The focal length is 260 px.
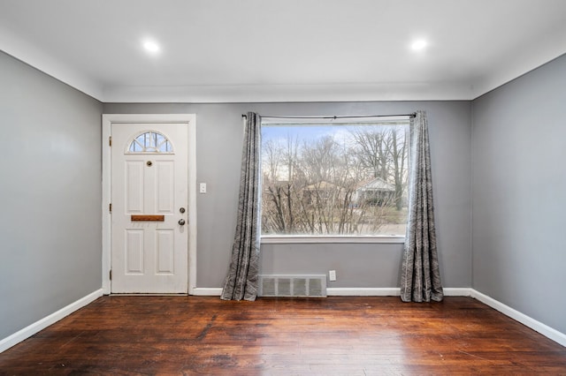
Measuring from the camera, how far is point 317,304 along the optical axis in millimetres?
2830

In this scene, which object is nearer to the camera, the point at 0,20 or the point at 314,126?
the point at 0,20

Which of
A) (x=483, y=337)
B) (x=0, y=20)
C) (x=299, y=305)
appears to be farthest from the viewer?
(x=299, y=305)

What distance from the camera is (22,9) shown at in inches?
68.9

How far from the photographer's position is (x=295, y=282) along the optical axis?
3.06 m

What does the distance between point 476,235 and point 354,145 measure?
5.66 ft

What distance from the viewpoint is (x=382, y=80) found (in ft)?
9.54

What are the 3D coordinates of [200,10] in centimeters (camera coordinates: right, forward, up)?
(-56, 178, 122)

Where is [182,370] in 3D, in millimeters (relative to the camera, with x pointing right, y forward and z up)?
(-688, 1791, -1251)

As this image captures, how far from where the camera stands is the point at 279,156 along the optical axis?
3.19m

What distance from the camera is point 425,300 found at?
114 inches

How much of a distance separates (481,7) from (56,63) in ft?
11.5

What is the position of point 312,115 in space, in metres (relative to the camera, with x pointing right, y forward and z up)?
(0.35, 3.11, 0.87)

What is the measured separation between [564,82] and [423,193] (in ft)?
4.64

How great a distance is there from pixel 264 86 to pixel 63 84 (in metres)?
2.01

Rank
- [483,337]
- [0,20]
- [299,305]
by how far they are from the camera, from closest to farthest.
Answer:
[0,20] < [483,337] < [299,305]

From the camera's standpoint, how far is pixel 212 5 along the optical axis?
1.74 metres

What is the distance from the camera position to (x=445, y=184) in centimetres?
306

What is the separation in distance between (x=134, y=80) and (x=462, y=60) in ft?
11.1

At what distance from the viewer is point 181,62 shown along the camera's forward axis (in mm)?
2521

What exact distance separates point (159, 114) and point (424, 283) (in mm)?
3611

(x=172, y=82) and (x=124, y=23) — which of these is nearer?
(x=124, y=23)
